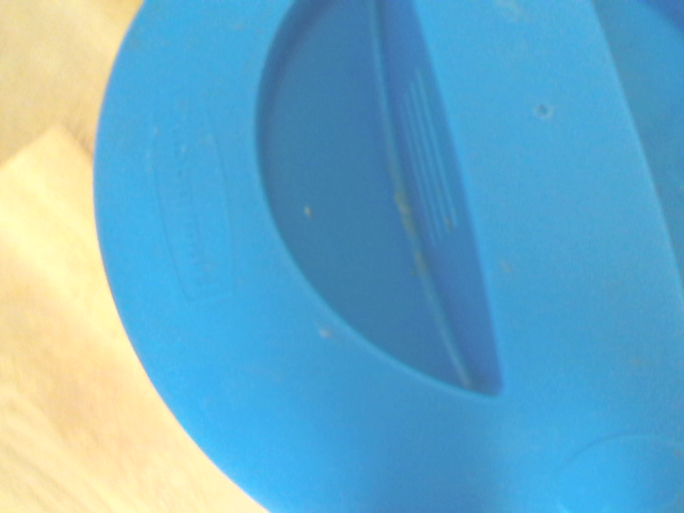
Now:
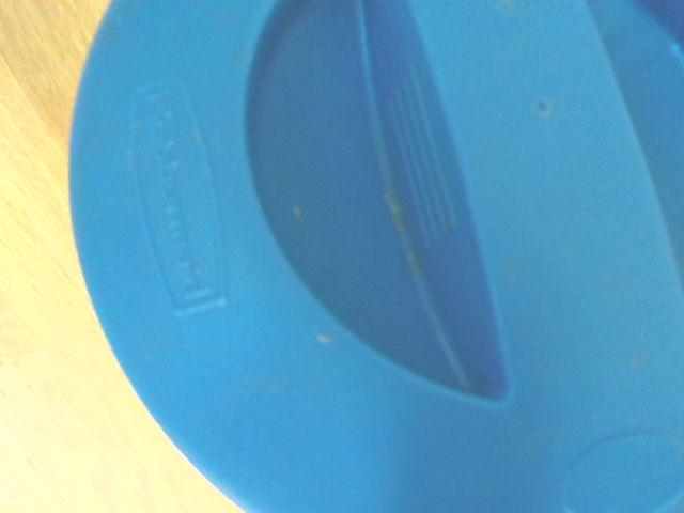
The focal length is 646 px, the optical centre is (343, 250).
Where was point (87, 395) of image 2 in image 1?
out of view
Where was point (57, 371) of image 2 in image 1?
out of view
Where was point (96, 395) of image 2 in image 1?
out of view
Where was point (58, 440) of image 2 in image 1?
out of view
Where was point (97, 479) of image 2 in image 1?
out of view
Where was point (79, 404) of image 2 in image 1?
out of view
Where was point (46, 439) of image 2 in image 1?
out of view
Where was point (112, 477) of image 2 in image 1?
out of view
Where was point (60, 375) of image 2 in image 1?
out of view
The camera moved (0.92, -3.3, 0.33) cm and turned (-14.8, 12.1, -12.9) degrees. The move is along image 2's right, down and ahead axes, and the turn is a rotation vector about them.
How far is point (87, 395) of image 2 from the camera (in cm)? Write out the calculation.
Match in image 1: out of view, so can't triangulate
Depth by eye: about 36.9 cm
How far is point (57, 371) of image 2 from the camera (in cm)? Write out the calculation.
Match in image 1: out of view, so can't triangulate
Depth by eye: about 35.6 cm
